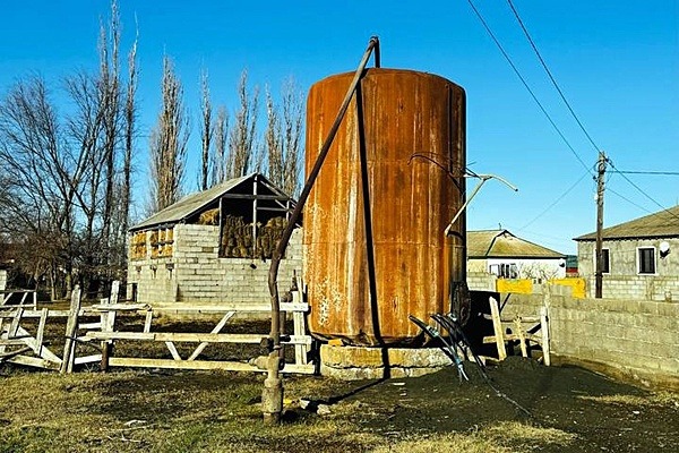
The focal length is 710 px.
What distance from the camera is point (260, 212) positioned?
29406 millimetres

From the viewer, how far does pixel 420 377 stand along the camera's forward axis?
36.3ft

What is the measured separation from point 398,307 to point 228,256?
17.2 m

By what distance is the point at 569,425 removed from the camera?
805 centimetres

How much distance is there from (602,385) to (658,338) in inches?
41.3

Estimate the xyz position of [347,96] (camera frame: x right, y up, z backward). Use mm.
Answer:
(123, 1884, -10305)

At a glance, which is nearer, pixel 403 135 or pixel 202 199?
pixel 403 135

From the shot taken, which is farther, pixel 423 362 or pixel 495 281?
pixel 495 281

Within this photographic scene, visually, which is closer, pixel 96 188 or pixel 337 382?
pixel 337 382

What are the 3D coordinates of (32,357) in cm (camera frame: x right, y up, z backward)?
(-562, -239, -1295)

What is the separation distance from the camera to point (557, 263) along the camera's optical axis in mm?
56250

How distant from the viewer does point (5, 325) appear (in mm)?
15969

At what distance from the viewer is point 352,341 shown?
11430 mm

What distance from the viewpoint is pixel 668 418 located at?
27.7ft

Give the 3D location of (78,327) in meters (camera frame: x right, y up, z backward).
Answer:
(-4.48, -1.74, -12.16)

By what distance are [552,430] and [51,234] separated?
36.4 meters

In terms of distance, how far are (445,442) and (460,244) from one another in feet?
17.6

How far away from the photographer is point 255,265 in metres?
28.1

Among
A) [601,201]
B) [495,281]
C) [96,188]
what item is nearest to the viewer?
[601,201]

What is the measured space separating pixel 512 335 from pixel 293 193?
117ft

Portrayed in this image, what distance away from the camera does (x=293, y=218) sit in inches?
361

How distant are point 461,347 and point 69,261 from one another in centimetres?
3257

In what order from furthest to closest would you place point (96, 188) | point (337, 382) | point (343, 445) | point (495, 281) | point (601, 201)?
point (96, 188), point (495, 281), point (601, 201), point (337, 382), point (343, 445)
